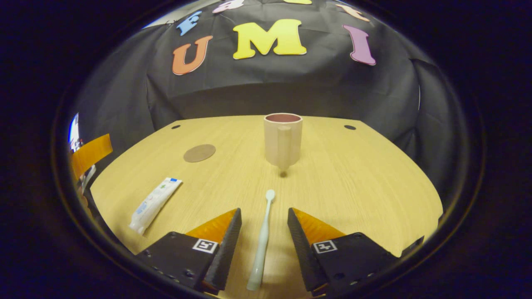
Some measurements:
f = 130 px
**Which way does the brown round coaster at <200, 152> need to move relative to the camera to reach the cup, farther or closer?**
Closer

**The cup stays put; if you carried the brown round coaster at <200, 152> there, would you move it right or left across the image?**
Right

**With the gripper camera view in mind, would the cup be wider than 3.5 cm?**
Yes

